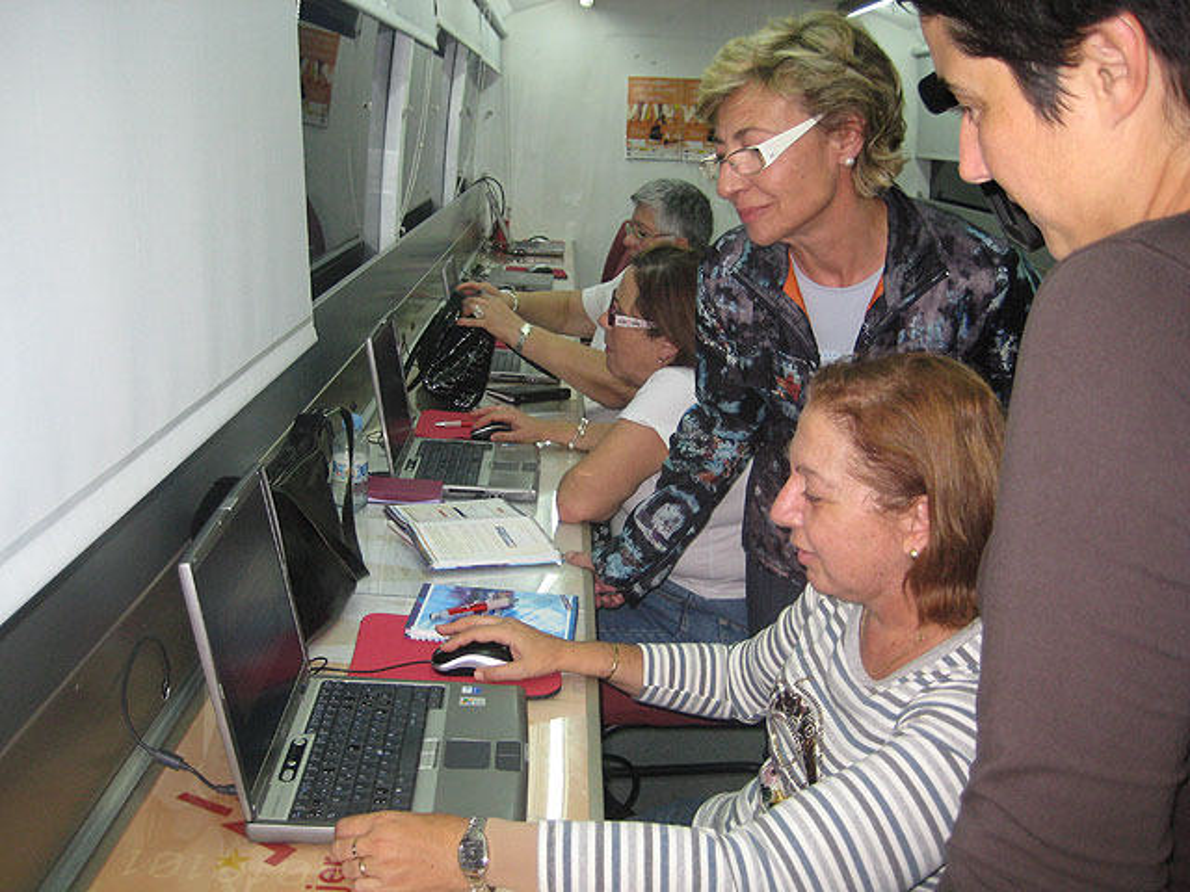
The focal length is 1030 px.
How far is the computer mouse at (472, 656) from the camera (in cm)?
151.1
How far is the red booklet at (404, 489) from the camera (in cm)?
224.2
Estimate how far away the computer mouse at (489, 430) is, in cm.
269.6
